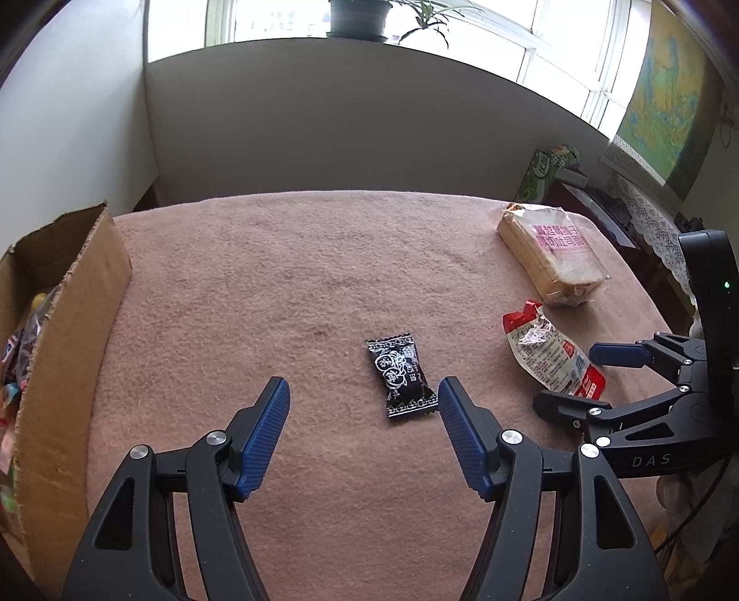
Along the camera's viewing axis, the point at [427, 223] is 25.7 centimeters out.
Along the camera's viewing axis, the point at [255, 178] is 63.9 centimeters out.
Along the camera's viewing axis, the point at [473, 484] is 6.9 centimeters out.
Along the camera's viewing axis, the point at [140, 168] is 44.1 centimeters out.
Along the camera's viewing axis, the point at [180, 382] is 13.1 centimeters out.
Along the camera's viewing axis, the point at [376, 123] is 59.4 centimeters out.
The point at [250, 513] lies at roughly 9.6 centimeters from the camera.
